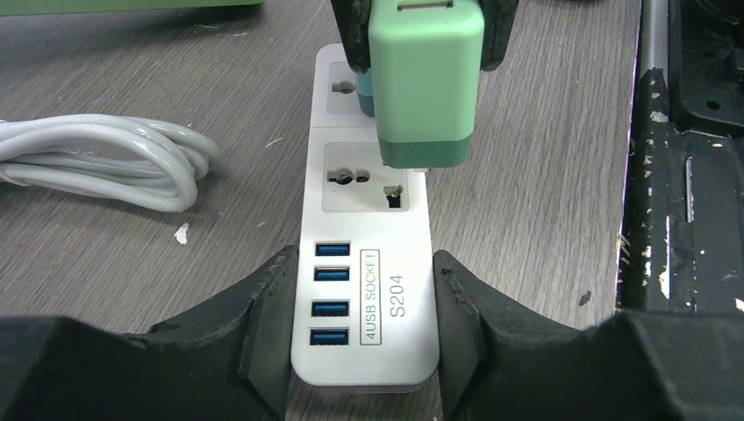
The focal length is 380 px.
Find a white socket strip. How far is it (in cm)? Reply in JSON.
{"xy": [365, 335], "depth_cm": 12.4}
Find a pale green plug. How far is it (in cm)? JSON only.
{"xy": [425, 31], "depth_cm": 8.0}
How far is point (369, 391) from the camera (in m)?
0.126
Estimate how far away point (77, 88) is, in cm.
22.6
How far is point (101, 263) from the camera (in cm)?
17.2
